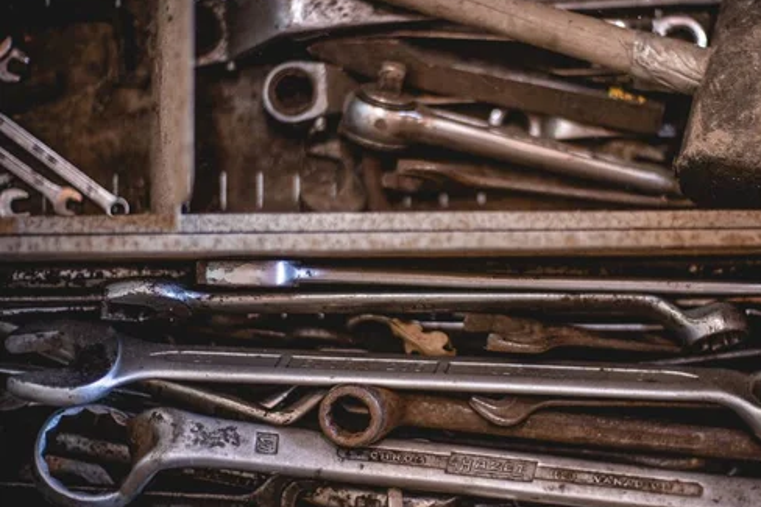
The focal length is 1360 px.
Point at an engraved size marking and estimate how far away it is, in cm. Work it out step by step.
Pixel: (622, 481)
Edges: (540, 473), (700, 490)
Size in pixels = √((700 - 540)² + (490 - 473)²) = 161 px
True size ≈ 6.1 cm
Depth = focal length × true size / size in pixels = 1360 × 6.1 / 161 = 51.5 cm
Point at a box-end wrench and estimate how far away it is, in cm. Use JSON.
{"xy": [520, 476], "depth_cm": 51.2}
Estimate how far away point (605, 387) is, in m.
0.51
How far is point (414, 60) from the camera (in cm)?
56.9
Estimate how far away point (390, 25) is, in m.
0.57
